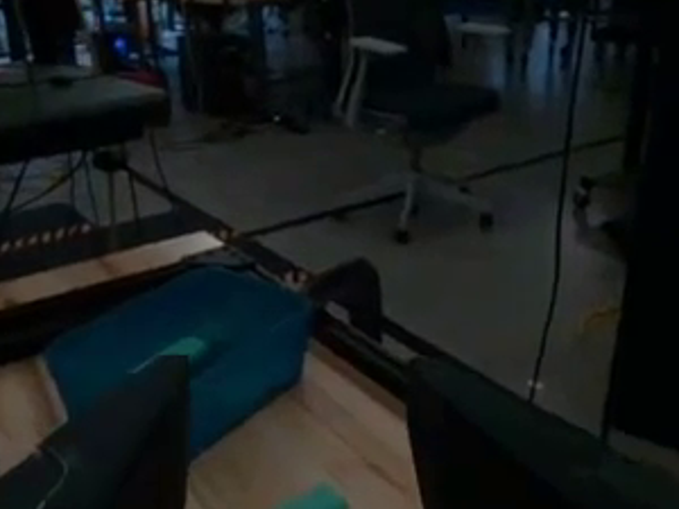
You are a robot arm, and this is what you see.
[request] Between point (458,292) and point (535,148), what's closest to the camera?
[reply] point (458,292)
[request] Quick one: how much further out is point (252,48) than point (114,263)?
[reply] ~4.05 m
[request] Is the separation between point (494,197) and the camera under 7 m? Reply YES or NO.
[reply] YES
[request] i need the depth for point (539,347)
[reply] ~2.28 m
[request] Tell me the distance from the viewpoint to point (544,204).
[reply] ~3.40 m
